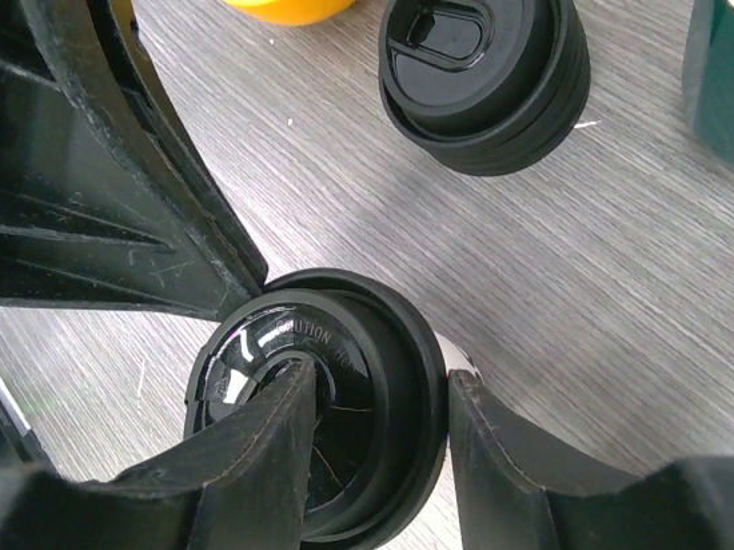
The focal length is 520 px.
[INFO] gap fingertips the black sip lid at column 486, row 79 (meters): 0.131
